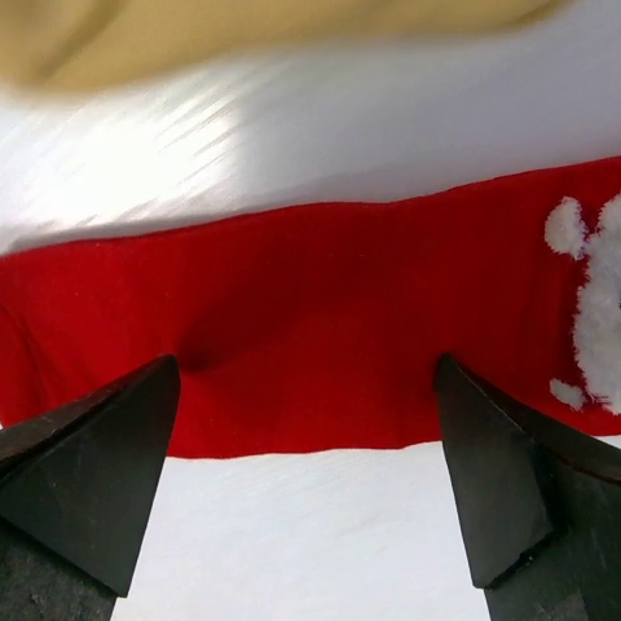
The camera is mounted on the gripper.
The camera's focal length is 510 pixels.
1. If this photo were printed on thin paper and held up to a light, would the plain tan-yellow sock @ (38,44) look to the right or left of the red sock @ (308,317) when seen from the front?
Left.
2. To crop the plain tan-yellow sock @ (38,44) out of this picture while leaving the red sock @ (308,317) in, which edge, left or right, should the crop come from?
Left.
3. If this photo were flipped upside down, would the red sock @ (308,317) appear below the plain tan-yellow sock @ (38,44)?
No.
